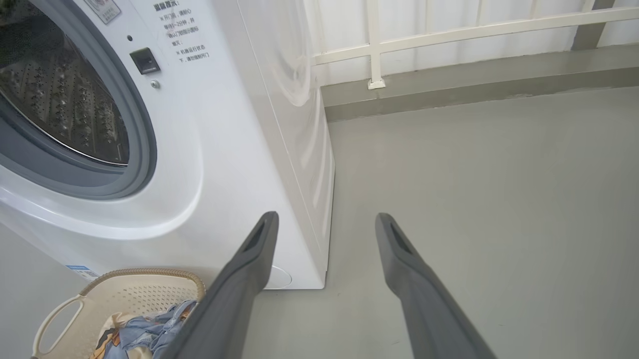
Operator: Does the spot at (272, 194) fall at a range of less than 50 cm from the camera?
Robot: Yes.
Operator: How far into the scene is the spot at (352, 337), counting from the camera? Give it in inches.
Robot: Close to 15.9 in.
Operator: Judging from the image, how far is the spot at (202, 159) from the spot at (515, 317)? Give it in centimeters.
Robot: Roughly 50.8 cm in a straight line.
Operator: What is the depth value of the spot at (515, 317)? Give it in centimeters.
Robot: It's roughly 36.8 cm from the lens.
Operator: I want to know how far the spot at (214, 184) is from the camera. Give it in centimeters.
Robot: Depth: 30.2 cm.
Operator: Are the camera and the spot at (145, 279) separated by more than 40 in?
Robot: No.
